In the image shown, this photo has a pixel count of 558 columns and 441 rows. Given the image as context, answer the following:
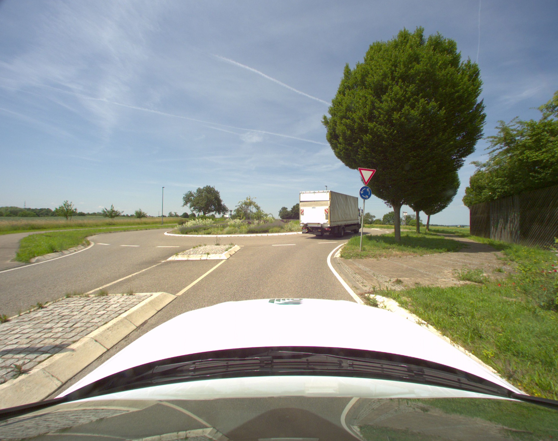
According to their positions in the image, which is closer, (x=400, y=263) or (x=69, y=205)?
(x=400, y=263)

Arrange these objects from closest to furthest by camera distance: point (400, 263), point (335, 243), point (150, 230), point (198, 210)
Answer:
point (400, 263), point (335, 243), point (150, 230), point (198, 210)

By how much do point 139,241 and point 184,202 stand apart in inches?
2167

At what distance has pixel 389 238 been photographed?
44.4 ft

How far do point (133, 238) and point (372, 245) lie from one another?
19441mm

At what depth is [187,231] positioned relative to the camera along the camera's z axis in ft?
69.4

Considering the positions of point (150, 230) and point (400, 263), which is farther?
point (150, 230)

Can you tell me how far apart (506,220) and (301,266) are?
49.9 feet

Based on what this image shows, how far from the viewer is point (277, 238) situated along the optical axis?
1621 centimetres

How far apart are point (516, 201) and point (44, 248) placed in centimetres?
2594

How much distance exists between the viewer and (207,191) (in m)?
68.2

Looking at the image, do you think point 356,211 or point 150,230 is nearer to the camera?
point 356,211

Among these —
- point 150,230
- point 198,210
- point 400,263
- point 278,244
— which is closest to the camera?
point 400,263

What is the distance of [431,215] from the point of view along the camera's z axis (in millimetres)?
24272

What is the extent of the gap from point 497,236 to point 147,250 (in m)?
22.3

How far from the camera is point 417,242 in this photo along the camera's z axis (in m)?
11.8

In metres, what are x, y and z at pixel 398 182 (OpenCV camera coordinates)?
(5.46, -1.70, 9.90)

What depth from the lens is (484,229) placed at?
16.7 metres

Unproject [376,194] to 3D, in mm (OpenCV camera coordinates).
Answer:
(4989, -1320, 11139)

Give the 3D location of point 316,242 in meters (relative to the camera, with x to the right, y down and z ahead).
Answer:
(2.22, 1.51, 13.95)

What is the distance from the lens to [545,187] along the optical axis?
995 cm

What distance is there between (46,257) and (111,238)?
11489 millimetres

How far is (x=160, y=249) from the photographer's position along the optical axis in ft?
36.3
